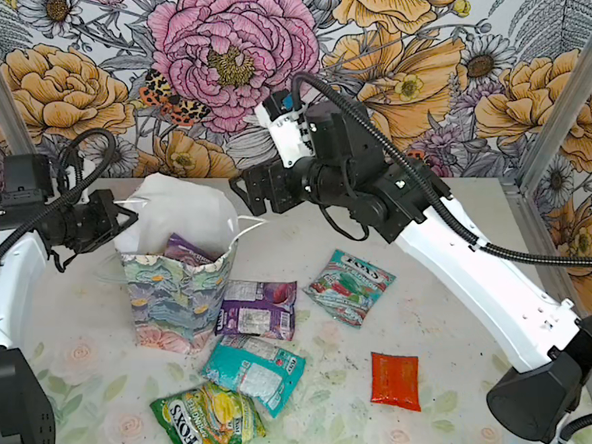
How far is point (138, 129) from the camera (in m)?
1.161
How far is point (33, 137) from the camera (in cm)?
117.5
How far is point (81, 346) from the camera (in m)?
0.965
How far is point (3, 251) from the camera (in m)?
0.552
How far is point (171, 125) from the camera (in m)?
1.155
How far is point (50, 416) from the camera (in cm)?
50.4
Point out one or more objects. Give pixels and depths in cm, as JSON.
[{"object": "green Fox's candy packet", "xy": [212, 415], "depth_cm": 84.5}]
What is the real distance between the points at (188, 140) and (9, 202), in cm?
57.2
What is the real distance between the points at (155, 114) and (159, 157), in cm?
12.7
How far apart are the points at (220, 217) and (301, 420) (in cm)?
37.9
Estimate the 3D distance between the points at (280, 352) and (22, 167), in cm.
53.4
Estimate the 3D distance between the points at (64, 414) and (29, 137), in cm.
63.2
